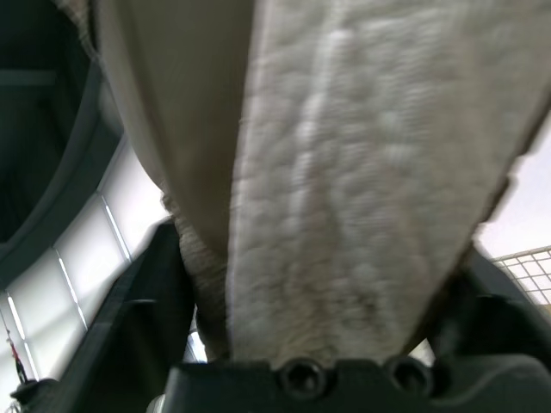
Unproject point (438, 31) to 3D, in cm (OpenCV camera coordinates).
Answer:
(2.9, -3.2, 6.0)

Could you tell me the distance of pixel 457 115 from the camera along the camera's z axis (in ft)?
0.216

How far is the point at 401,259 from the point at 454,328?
0.021 meters

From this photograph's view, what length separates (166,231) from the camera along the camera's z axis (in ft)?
0.257

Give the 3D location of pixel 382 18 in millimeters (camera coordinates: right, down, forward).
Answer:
(19, -35, 61)

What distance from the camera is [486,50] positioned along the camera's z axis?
62 mm

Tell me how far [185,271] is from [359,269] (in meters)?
0.037

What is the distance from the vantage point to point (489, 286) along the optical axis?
0.066 metres

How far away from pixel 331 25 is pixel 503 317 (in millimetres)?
64

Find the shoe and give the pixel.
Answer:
(344, 171)

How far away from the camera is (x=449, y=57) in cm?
6.2

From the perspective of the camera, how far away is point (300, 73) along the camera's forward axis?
64 mm

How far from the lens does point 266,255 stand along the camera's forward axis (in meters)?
0.062

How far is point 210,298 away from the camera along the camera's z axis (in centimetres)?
7.1

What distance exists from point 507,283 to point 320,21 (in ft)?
0.205
